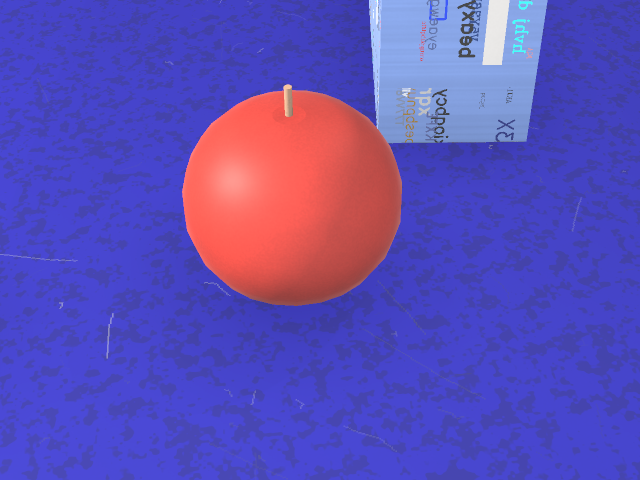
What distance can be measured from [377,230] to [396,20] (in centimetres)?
10.0

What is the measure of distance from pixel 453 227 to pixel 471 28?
75mm

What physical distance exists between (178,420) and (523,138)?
7.43 inches

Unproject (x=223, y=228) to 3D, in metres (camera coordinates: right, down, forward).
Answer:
(-0.029, -0.004, 0.303)

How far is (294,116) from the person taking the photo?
0.307m

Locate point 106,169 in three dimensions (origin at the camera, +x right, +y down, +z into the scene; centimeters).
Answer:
(-8.6, -2.8, 39.9)

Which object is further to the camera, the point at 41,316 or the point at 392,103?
the point at 392,103

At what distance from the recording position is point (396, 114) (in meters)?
0.398

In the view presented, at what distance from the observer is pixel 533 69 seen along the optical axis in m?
0.384

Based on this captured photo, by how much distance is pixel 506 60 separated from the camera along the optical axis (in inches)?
15.00

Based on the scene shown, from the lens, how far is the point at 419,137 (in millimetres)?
406

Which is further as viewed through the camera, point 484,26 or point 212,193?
point 484,26

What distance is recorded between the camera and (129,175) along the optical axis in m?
0.396

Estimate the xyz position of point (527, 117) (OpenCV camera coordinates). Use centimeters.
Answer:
(8.3, -4.9, 39.9)

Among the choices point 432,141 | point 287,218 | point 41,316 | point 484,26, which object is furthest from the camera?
point 432,141

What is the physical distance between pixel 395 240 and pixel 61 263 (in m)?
0.121

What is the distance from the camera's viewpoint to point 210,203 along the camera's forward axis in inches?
11.99

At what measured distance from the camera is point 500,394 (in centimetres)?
31.0

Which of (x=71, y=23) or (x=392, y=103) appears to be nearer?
(x=392, y=103)

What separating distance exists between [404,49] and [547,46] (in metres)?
0.114

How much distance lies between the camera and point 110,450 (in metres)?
0.297

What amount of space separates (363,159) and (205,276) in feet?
0.265

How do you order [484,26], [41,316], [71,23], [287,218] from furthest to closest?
[71,23]
[484,26]
[41,316]
[287,218]
